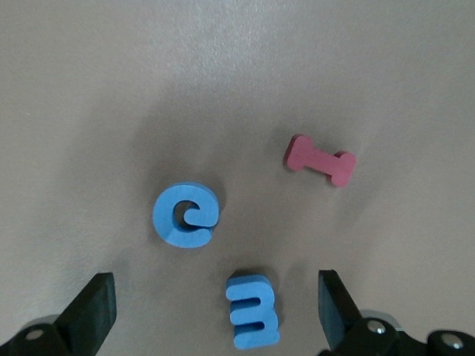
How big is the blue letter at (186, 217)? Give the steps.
Actual size ≈ 3.2 cm
Endpoints: (186, 182), (186, 247)
Apparent size = 247 - 182 = 65 px
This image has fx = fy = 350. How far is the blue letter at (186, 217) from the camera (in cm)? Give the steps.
Depth = focal length · actual size / apparent size = 350 · 3.2 / 65 = 17.2 cm
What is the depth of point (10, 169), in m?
0.17
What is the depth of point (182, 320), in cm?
18.3
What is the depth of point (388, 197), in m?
0.18
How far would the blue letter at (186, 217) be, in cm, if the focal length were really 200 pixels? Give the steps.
Depth = focal length · actual size / apparent size = 200 · 3.2 / 65 = 9.8 cm
